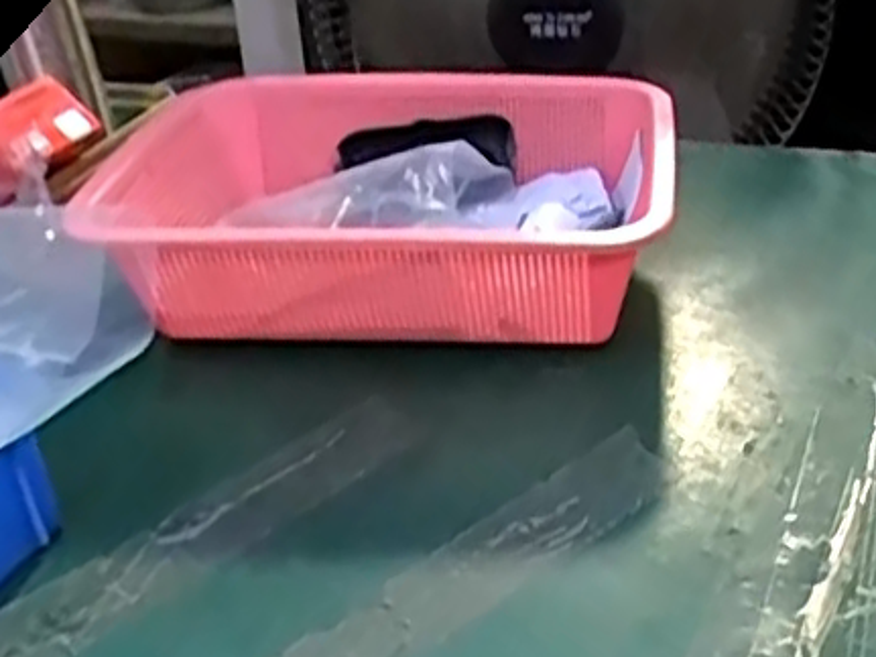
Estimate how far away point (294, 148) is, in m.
0.595
